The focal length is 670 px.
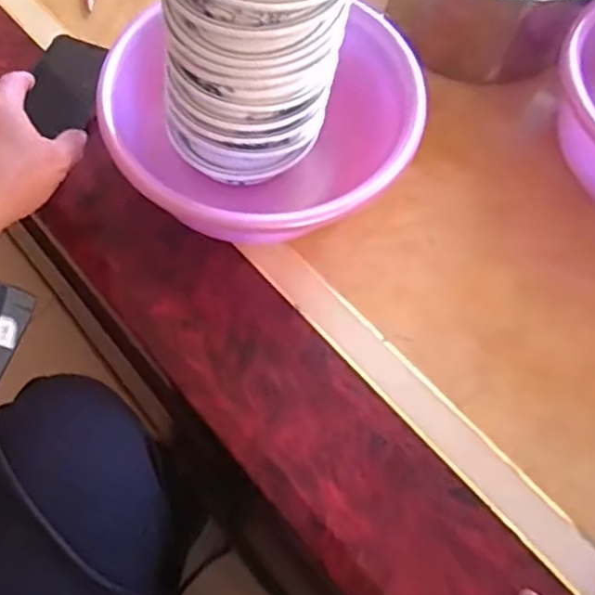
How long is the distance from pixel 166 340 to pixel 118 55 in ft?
0.700

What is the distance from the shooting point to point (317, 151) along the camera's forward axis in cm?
51.1

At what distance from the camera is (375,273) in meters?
0.514

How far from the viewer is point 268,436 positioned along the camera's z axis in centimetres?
45.3

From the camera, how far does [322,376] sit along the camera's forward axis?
1.549 feet

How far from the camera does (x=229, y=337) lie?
0.473 meters

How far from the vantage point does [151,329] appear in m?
0.472

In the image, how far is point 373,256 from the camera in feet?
1.701

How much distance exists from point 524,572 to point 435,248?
0.211 meters

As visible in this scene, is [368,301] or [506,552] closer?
[506,552]

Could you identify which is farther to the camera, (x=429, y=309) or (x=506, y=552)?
(x=429, y=309)

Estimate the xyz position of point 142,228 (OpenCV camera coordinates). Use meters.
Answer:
(-0.120, -0.053, 0.503)

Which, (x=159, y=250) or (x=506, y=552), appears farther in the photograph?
(x=159, y=250)

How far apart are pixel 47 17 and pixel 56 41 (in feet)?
0.160

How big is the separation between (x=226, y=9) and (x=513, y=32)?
0.310 m

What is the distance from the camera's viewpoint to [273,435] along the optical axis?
0.454 m

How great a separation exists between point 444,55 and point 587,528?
37.1 cm

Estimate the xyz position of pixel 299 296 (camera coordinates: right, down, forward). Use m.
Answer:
(-0.003, -0.002, 0.496)

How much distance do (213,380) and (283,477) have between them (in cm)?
7.5

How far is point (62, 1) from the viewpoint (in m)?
0.603

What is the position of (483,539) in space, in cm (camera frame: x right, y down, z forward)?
(10.0, 13.7, 44.3)
